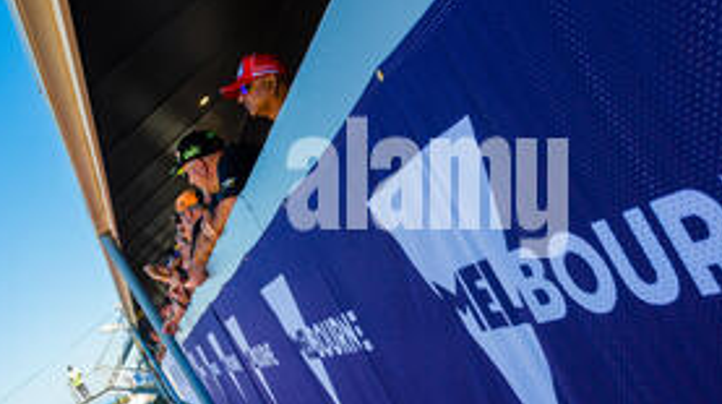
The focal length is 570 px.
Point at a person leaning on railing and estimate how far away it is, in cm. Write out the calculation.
Location: (215, 188)
Opposite edges: (196, 288), (217, 136)
Apparent size = sqrt((217 - 196)^2 + (288 - 136)^2) = 153 px
Actual size ≈ 84.3 cm
Depth = focal length * actual size / apparent size = 570 * 84.3 / 153 = 314.1 cm
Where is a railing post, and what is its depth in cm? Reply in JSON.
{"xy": [165, 337], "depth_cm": 501.2}
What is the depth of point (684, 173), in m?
1.058
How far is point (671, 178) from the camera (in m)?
1.071
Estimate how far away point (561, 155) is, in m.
1.194
